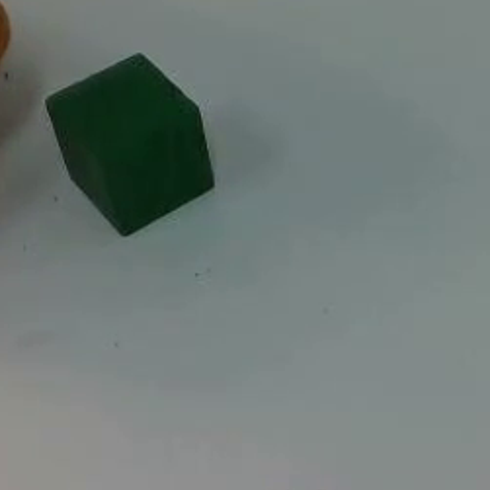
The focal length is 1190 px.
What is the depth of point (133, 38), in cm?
61.7
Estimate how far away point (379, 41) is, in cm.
60.7
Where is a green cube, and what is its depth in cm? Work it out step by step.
Position in the image: (129, 131)
Edges: (99, 73), (169, 212)
Size in the image = sqrt((169 - 99)^2 + (212 - 73)^2) = 156 px
Real size: about 6.7 cm
Depth = focal length * real size / size in the image = 1190 * 6.7 / 156 = 51.1 cm
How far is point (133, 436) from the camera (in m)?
0.460
